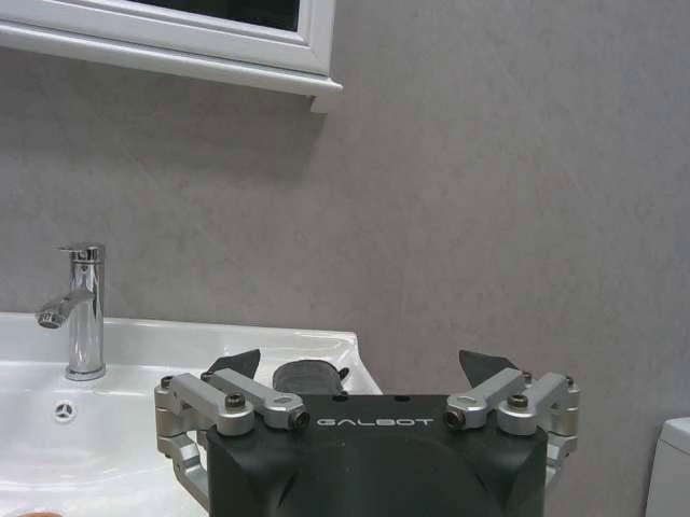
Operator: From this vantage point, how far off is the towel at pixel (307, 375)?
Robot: 21.9 inches.
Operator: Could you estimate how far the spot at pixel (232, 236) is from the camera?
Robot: 26.8 inches.
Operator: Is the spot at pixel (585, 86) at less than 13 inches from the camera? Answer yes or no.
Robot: No.
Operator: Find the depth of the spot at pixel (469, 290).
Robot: 30.4 inches.
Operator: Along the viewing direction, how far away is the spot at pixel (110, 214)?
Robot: 25.2 inches.
